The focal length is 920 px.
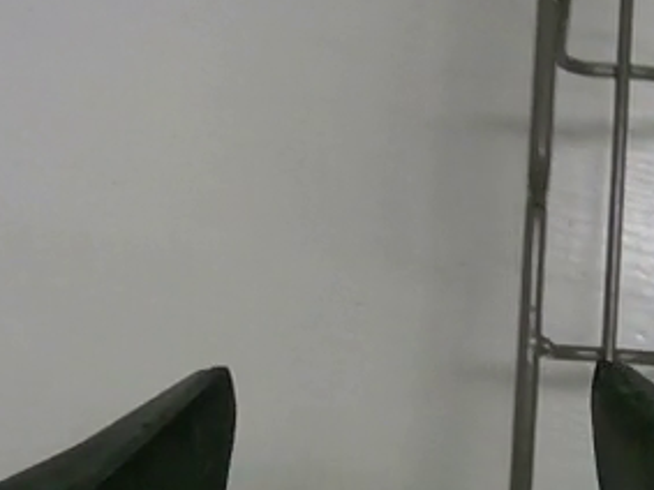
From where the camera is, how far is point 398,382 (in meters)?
0.30

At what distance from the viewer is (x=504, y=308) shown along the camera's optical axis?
296 mm

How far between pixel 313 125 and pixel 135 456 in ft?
0.74

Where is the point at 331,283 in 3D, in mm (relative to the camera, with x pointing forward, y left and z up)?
(310, -2, -13)

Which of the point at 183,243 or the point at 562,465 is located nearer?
the point at 562,465

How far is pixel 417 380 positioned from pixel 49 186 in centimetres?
14.8

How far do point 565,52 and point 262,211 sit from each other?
0.383 feet

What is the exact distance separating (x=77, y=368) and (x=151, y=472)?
22.4 centimetres

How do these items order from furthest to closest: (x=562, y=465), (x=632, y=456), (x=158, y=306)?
(x=158, y=306) → (x=562, y=465) → (x=632, y=456)

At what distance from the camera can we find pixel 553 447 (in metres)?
0.29

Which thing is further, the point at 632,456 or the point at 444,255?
the point at 444,255

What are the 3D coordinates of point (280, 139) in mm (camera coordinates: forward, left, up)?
(322, 15, 36)

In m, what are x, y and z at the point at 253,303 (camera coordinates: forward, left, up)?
(0.315, 0.024, -0.020)

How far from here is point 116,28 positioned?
34.2cm

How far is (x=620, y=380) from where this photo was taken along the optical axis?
0.422ft

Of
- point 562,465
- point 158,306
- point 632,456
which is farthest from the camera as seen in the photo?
point 158,306

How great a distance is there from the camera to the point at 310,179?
0.32 meters

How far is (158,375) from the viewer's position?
31.8 cm

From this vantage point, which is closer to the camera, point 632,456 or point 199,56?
point 632,456

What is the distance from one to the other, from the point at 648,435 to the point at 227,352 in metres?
0.22

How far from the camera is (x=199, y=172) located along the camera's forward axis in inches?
12.84

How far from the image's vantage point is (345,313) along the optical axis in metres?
0.31

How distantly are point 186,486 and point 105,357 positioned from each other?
207mm
